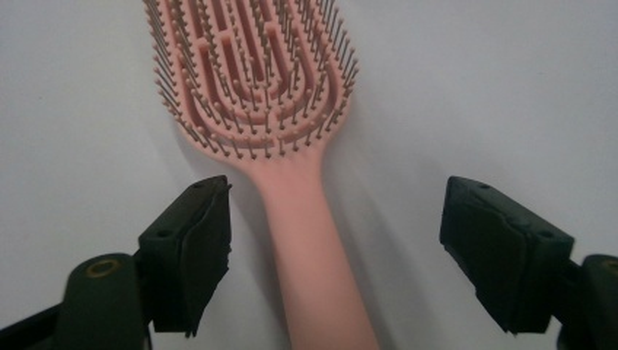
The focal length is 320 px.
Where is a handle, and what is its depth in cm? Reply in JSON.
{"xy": [328, 324], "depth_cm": 9.4}
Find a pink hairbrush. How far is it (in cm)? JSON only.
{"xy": [255, 69], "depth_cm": 10.2}
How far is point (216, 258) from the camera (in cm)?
8.1
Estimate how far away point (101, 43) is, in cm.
13.8
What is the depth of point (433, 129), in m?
0.137
